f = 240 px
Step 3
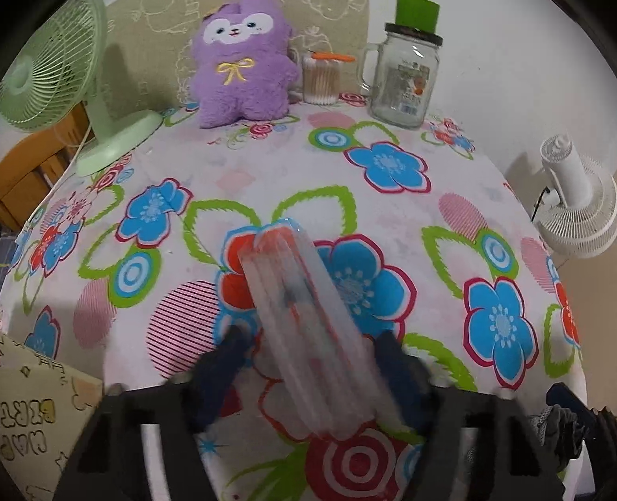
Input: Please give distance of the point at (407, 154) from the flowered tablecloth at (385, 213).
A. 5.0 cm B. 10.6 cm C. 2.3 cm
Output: B. 10.6 cm
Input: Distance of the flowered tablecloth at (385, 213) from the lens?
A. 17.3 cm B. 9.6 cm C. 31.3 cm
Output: A. 17.3 cm
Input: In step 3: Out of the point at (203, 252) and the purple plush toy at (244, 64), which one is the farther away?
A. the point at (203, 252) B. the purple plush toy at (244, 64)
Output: B. the purple plush toy at (244, 64)
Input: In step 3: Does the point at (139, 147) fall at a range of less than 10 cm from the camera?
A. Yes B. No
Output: B. No
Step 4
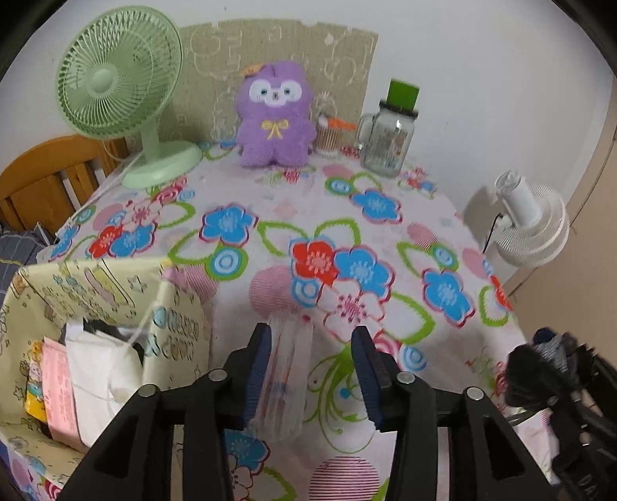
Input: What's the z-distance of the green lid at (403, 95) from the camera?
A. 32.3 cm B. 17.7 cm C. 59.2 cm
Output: A. 32.3 cm
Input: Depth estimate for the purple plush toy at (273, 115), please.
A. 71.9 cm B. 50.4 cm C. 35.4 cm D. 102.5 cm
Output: C. 35.4 cm
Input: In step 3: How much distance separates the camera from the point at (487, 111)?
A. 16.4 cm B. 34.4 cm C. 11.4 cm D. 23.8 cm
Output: B. 34.4 cm
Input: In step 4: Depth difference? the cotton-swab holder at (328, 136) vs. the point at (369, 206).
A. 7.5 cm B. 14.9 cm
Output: A. 7.5 cm
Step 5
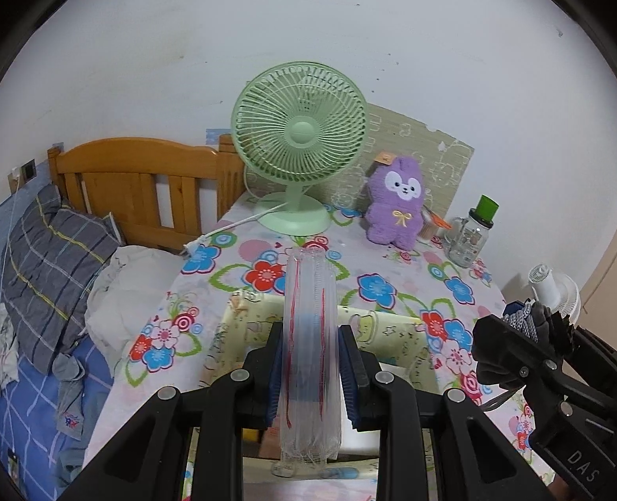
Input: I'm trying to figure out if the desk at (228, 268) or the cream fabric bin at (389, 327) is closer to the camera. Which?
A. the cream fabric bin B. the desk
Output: A. the cream fabric bin
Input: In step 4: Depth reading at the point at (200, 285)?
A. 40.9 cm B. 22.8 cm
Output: B. 22.8 cm
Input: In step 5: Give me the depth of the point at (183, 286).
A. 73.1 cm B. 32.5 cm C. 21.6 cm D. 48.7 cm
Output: B. 32.5 cm
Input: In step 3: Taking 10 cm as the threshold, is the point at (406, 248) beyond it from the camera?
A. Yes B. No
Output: A. Yes
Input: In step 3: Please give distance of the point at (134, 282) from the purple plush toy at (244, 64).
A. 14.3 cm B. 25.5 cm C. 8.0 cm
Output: B. 25.5 cm
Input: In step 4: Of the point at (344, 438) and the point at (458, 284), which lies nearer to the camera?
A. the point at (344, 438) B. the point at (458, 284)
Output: A. the point at (344, 438)
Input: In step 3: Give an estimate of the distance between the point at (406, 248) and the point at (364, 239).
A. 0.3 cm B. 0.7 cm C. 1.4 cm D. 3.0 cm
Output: D. 3.0 cm
